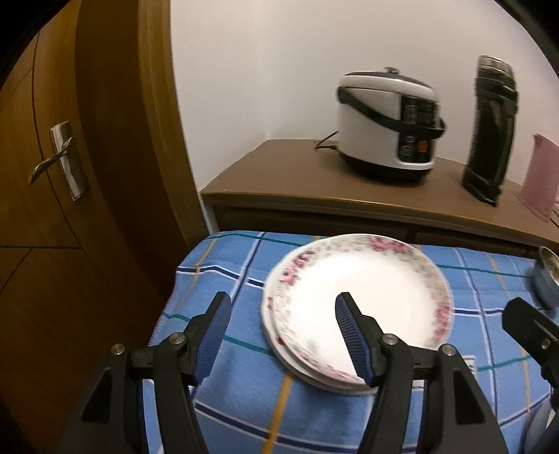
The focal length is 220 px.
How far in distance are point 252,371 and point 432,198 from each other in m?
0.37

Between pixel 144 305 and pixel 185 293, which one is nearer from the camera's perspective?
pixel 185 293

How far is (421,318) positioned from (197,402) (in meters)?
0.23

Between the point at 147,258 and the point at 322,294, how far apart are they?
393 mm

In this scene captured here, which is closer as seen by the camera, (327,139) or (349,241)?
(349,241)

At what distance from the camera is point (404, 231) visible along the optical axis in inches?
12.25

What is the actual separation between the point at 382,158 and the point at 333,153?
0.21 metres

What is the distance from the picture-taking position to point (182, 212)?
0.31 metres

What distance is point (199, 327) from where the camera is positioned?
0.08 meters

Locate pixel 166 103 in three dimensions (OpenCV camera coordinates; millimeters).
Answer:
(-160, -190, 222)

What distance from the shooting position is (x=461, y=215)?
0.858 feet

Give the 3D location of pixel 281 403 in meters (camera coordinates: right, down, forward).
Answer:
(0.000, 0.138, 0.142)

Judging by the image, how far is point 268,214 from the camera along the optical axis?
0.36 meters

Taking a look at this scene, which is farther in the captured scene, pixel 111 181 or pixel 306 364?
pixel 111 181

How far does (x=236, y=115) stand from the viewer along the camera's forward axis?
0.43 metres

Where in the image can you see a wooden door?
[70,175]

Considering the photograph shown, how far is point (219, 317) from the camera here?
3.86 inches

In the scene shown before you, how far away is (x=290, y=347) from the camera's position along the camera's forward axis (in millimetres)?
151
